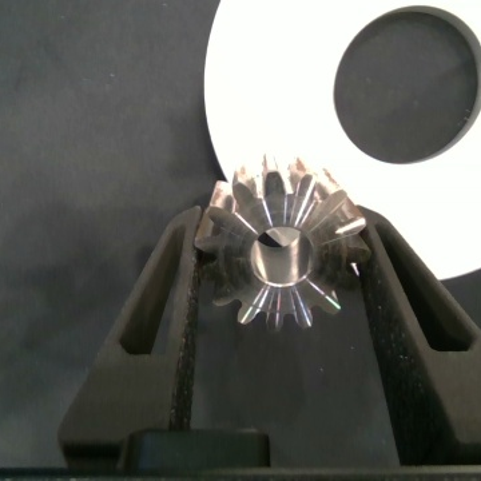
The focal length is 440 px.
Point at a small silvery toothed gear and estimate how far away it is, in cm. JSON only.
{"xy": [281, 225], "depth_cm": 10.1}
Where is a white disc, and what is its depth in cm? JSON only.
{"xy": [472, 201], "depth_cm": 15.0}
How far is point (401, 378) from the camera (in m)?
0.084
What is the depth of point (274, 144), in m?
0.149
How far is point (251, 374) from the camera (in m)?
0.184
